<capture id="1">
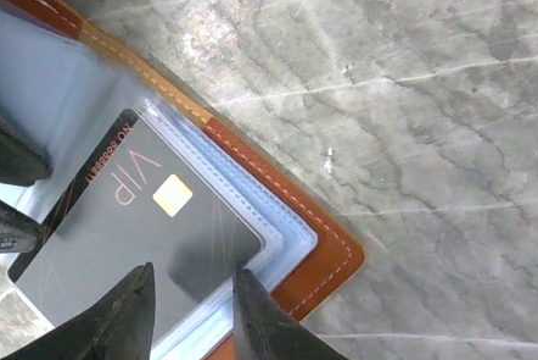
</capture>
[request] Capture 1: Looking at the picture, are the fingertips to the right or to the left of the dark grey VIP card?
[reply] right
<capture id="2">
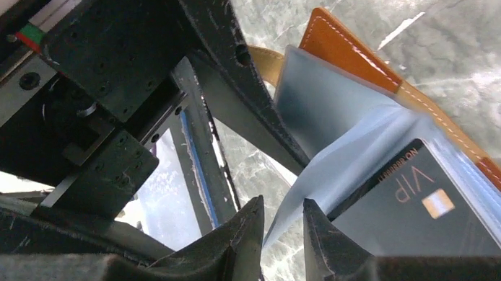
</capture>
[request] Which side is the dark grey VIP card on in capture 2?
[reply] right
